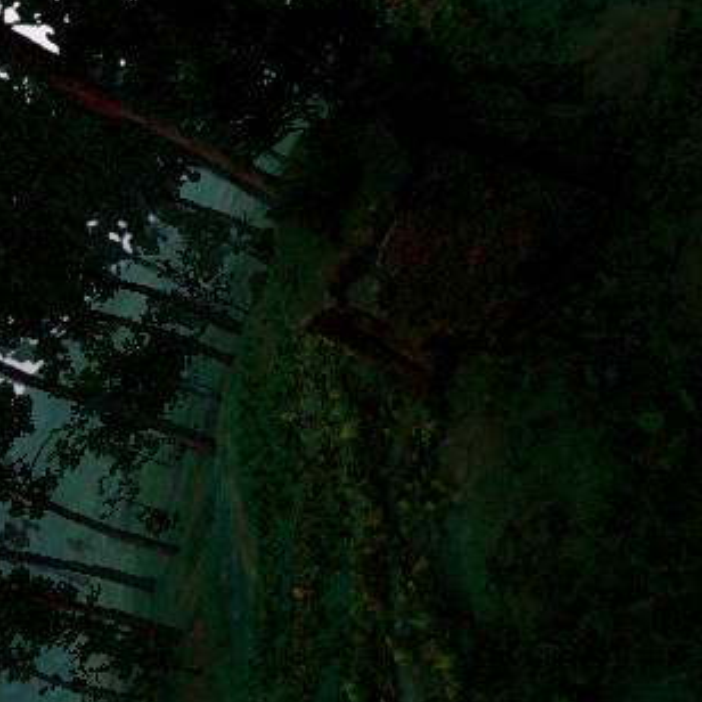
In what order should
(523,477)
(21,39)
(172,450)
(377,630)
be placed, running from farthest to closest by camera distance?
(172,450)
(21,39)
(377,630)
(523,477)

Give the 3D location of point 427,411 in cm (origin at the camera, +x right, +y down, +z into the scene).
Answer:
(101, 70, 940)

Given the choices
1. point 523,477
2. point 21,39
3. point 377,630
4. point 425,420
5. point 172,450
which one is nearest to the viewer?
point 523,477

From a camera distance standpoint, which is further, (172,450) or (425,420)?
(172,450)

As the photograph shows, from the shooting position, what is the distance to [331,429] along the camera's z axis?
2597 centimetres

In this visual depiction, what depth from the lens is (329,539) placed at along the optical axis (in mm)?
25659

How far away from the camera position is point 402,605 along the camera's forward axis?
10.1 m

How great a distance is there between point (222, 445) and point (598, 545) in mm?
36699

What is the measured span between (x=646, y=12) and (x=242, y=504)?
33590 millimetres

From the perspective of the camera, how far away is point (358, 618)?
1342cm

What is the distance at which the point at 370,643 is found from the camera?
12135 mm

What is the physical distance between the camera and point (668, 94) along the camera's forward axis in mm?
9396

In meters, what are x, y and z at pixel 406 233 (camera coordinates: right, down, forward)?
(0.65, -1.34, 8.14)

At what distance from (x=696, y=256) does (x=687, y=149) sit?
6.19ft

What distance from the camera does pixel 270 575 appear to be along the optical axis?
34792mm

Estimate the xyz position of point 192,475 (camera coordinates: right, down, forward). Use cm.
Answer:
(-1294, 992, 7022)

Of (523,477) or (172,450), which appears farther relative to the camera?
(172,450)

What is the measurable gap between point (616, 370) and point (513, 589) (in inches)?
90.8

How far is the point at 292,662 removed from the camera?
2877 cm

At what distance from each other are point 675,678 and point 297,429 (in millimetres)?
28385

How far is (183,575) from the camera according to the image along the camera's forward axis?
55244 mm

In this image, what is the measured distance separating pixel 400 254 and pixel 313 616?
806 inches
